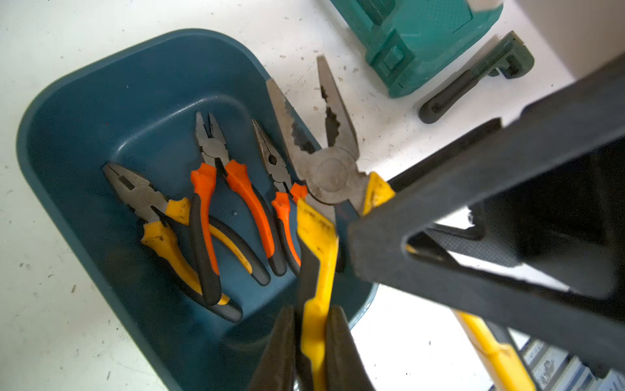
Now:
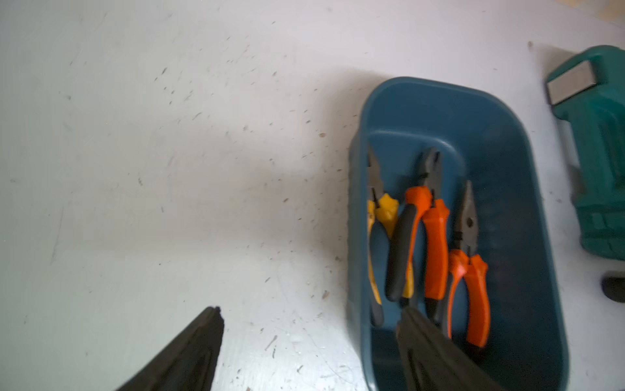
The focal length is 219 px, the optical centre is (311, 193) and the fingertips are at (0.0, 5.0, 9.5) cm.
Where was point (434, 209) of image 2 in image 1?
[229, 177]
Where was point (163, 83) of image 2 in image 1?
out of view
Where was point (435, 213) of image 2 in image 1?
[231, 179]
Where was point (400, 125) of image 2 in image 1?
[144, 116]
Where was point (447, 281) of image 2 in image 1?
[275, 230]
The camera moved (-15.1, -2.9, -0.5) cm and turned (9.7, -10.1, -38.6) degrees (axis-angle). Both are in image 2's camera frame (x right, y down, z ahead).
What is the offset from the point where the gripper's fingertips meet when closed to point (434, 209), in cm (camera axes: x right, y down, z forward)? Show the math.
Same point in image 1: (229, 177)
Lens distortion: small
Corrected for the turn = (229, 177) rotated by (-9.7, 10.1, 38.6) degrees = (283, 179)
Disparity in x = 283 - 434 = -151 px
Pixels from centre = 283 - 311 = -28 px
Depth = (focal length * move right - pixels from centre * move ahead) / disparity = (219 * (-15.1) - (-28) * (-0.5)) / (-151) = (-3306.9 - 14) / (-151) = -3320.9 / (-151) = 22.0 cm
Right of the camera = (x - centre x) * depth / focal length = (434 - 311) * 22.0 / 219 = 12.4 cm
Down from the camera = (y - centre y) * depth / focal length = (209 - 193) * 22.0 / 219 = 1.6 cm
From the fingertips = (right, down, depth) - fingertips = (12.4, 1.6, 22.0) - (0.0, 5.0, 9.5) = (12.4, -3.4, 12.5) cm
Between the fingers? no
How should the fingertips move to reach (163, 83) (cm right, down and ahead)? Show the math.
Same point in image 1: out of view, so can't triangulate
Estimated depth: about 21.6 cm
Right of the camera: about -14.6 cm
Down from the camera: about -10.2 cm
From the fingertips = (right, down, depth) - fingertips = (-14.6, -10.2, 21.6) - (0.0, 5.0, 9.5) = (-14.6, -15.2, 12.1) cm
Between the fingers? no
